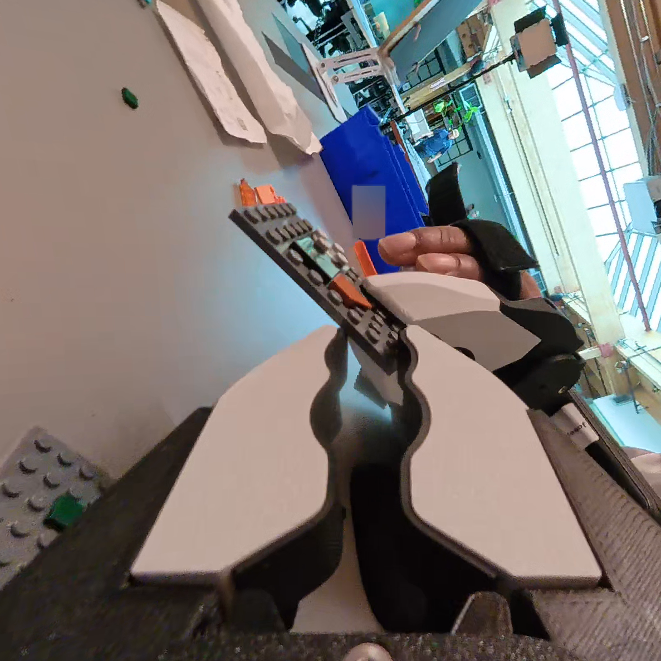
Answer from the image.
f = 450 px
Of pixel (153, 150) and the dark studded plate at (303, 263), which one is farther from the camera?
pixel (153, 150)
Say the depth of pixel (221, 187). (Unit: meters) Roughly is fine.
0.34 m
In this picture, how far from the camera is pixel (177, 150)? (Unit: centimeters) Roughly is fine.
31 cm
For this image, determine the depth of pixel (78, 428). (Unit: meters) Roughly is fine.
0.16 m
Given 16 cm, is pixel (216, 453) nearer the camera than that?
yes
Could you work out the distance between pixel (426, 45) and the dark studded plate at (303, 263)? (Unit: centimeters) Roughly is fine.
121 cm
